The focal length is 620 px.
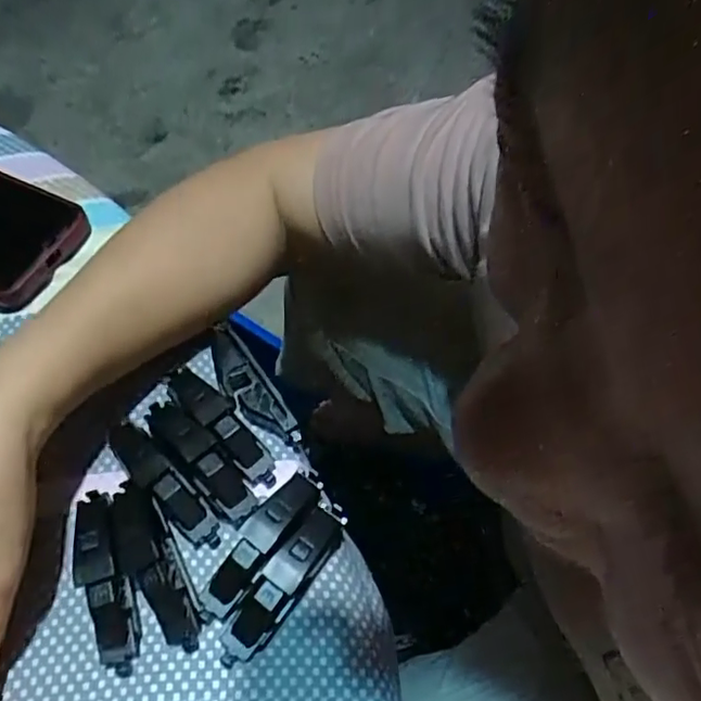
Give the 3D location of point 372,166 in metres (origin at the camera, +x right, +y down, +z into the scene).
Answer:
(0.012, -0.096, 0.320)

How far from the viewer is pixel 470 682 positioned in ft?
1.20

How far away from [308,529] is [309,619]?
1.60 inches

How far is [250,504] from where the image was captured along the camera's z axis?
0.974 feet

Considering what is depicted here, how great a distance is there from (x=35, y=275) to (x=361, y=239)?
0.19 m

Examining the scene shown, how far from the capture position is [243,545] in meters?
0.28

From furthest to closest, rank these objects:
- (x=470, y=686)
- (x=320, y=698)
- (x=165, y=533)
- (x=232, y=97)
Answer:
(x=232, y=97), (x=470, y=686), (x=165, y=533), (x=320, y=698)

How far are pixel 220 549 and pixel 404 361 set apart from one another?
22.6 cm

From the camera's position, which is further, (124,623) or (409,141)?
(409,141)

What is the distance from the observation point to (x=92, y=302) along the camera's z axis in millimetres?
306

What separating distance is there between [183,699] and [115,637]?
40mm

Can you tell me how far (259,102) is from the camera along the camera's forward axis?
1.66 metres

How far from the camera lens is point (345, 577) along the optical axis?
0.29 meters

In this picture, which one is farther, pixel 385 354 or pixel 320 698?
pixel 385 354

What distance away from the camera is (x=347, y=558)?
298 mm

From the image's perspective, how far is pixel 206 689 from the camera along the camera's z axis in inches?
10.62

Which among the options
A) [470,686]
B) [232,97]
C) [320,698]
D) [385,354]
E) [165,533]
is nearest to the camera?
[320,698]

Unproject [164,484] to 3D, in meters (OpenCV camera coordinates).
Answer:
(-0.089, 0.064, 0.293)

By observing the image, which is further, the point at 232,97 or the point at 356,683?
the point at 232,97

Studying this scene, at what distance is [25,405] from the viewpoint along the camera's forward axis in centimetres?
26.1

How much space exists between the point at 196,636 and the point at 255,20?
2.04 meters

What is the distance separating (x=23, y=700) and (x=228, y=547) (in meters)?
0.11

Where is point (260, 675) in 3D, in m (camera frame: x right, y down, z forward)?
(-0.039, 0.143, 0.271)
